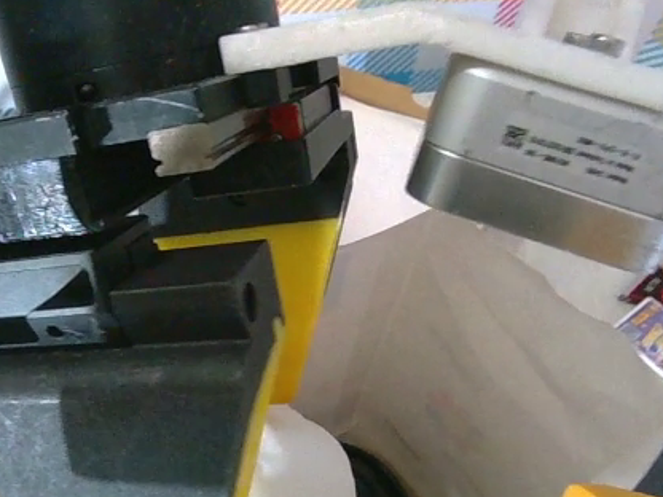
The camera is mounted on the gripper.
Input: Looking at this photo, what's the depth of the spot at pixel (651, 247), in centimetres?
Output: That's 10.8 centimetres.
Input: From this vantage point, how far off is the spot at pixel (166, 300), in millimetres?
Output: 89 millimetres or so.
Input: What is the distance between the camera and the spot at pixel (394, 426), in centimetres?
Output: Roughly 37.8 centimetres from the viewpoint.
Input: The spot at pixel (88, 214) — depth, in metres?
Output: About 0.090 metres from the camera.
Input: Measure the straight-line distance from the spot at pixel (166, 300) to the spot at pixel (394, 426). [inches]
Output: About 12.3 inches, straight-line.
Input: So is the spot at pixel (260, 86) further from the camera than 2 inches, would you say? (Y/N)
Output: Y
